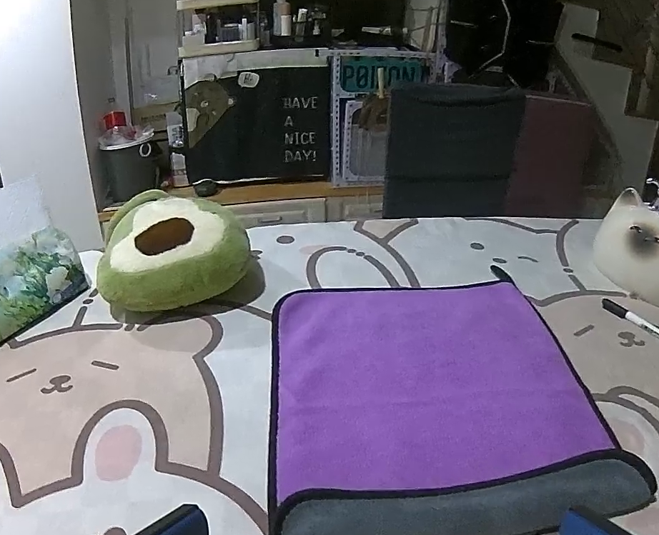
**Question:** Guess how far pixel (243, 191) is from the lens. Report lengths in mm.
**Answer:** 2305

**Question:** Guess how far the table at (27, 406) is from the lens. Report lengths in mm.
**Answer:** 451

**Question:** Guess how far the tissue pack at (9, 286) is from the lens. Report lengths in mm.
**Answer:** 548

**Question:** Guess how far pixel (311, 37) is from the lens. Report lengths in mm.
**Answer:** 2067

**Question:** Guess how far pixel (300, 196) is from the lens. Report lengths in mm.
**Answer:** 2281

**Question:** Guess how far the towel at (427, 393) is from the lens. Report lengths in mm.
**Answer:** 455

